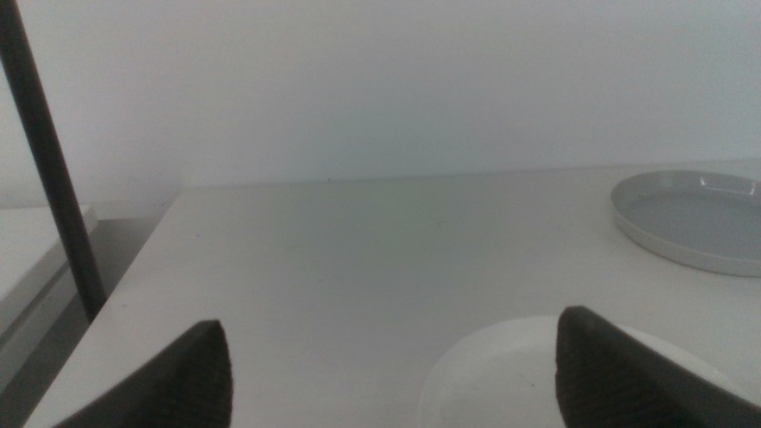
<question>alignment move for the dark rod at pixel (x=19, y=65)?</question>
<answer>left: 24.0 cm / up: 3.1 cm</answer>
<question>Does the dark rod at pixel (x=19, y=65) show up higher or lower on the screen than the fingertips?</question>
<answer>higher</answer>
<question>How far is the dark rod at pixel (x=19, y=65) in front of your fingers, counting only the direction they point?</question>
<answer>26.9 cm</answer>
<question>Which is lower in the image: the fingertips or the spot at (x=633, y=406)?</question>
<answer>the spot at (x=633, y=406)</answer>
